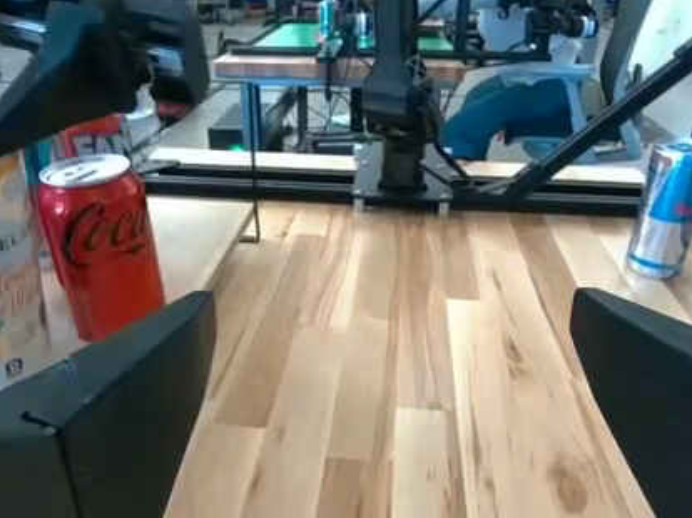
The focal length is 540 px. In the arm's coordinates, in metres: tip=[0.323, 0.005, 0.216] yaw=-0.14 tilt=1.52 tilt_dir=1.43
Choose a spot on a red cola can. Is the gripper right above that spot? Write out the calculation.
Red cola can: at (106, 243)
Spot straight below the gripper: below the image
Error right in the image ≈ -0.164 m
Error up in the image ≈ 0.213 m
Image right, in the arm's axes = (cos(yaw), sin(yaw)) = (cos(-0.14), sin(-0.14)) = (0.990, -0.140)
Image up, in the arm's axes = (-sin(yaw), cos(yaw)) = (0.140, 0.990)
Move = error right × image right + error up × image up = -0.164 × (0.990, -0.140) + 0.213 × (0.140, 0.990) = (-0.133, 0.234) m
Target = tip + move = (0.323, 0.005) + (-0.133, 0.234) = (0.190, 0.239) m
Length of the move = √((-0.133)² + 0.234²) = 0.269 m
Lined up (within 0.02 m)? 0.269 ≥ 0.02, so no
